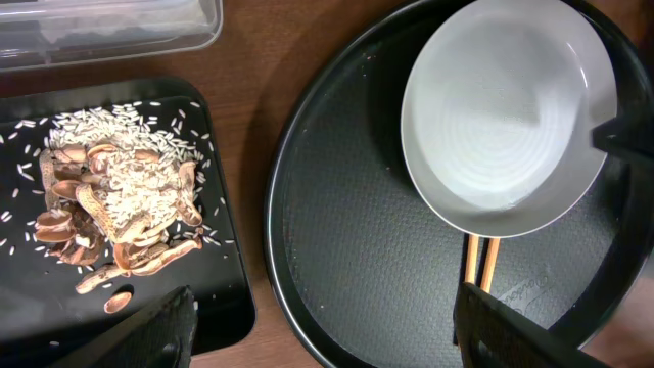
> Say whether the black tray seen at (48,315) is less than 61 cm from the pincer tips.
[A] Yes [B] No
[A] Yes
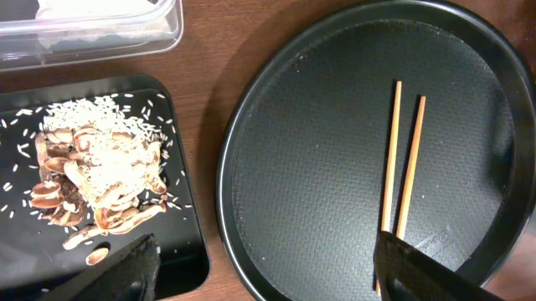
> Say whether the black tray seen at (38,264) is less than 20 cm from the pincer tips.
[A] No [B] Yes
[A] No
